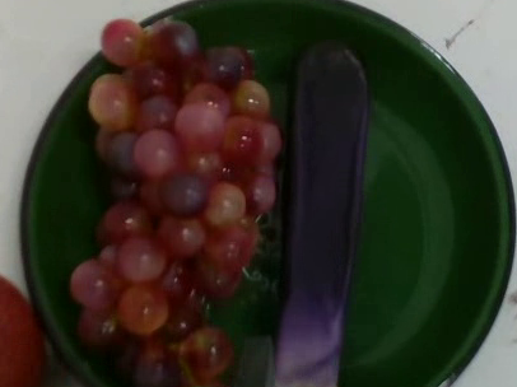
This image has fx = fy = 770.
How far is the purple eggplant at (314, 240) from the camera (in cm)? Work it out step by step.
True size ≈ 3.1 cm
Edge pixels: (284, 238), (356, 245)
Size in pixels = sqrt((356 - 284)^2 + (245 - 238)^2) = 72 px
Depth = focal length * true size / size in pixels = 770 * 3.1 / 72 = 33.2 cm
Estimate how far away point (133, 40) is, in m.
0.341
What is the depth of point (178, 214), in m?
0.313
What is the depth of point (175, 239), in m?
0.317
